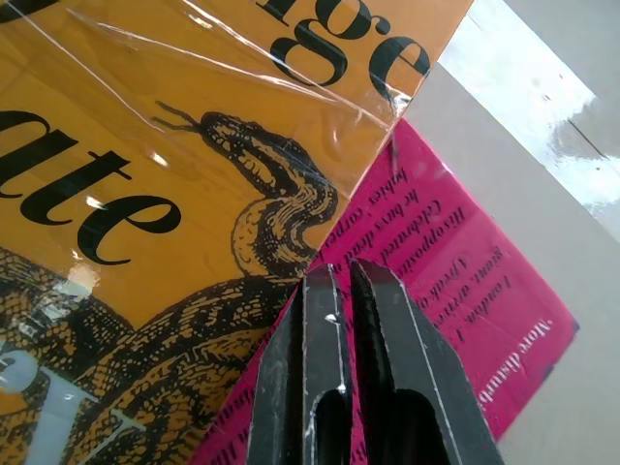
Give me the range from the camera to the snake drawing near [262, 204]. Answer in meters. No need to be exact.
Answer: 0.10m
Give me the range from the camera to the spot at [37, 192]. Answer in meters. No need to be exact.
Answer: 0.09m
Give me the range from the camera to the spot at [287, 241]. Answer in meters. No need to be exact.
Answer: 0.10m
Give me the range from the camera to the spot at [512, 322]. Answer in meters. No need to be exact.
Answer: 0.12m
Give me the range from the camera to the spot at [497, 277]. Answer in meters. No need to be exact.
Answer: 0.12m
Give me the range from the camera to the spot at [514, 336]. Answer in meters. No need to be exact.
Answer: 0.12m
